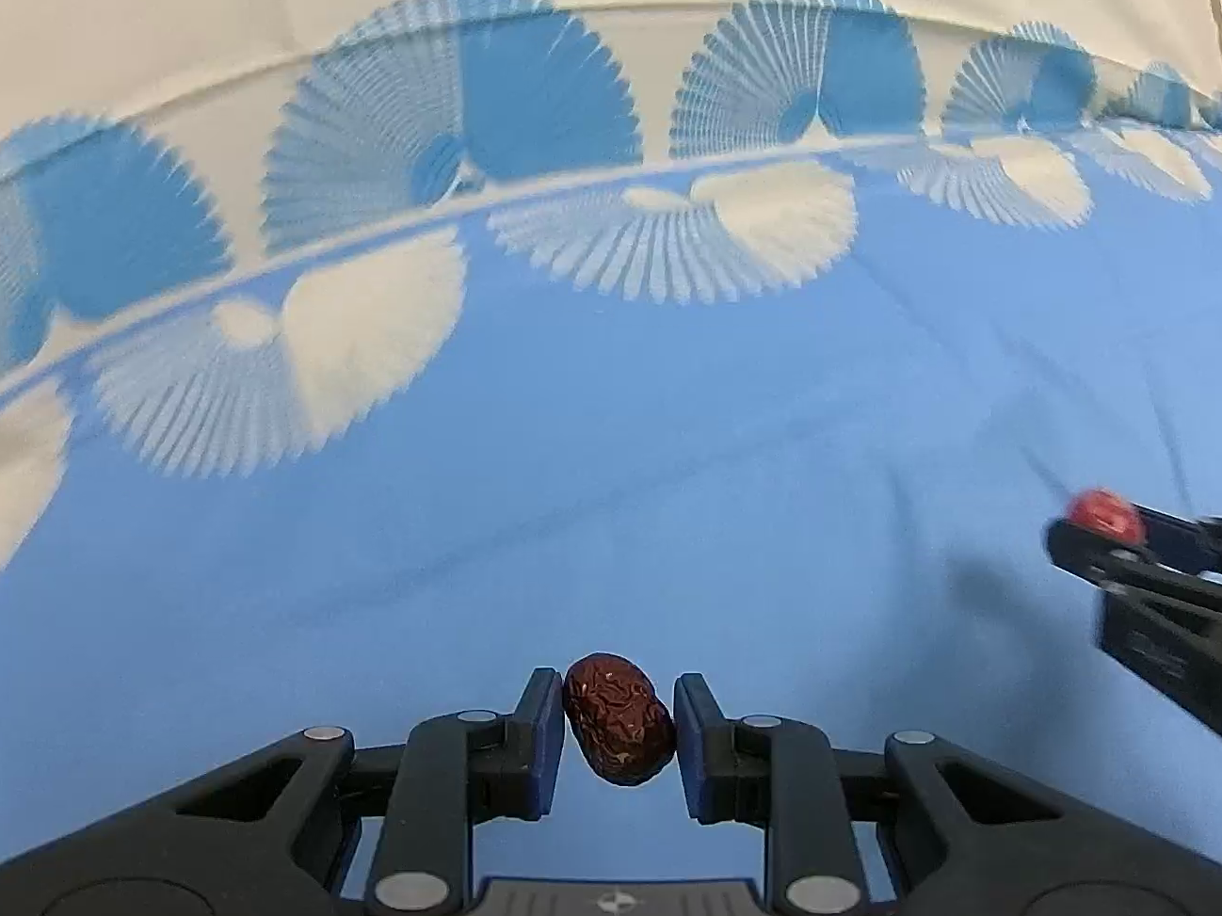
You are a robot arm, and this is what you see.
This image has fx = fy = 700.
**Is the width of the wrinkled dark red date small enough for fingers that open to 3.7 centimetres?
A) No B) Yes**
B

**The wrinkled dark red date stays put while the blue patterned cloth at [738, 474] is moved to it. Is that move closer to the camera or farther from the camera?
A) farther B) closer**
B

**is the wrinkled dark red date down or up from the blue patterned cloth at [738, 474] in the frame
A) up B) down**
B

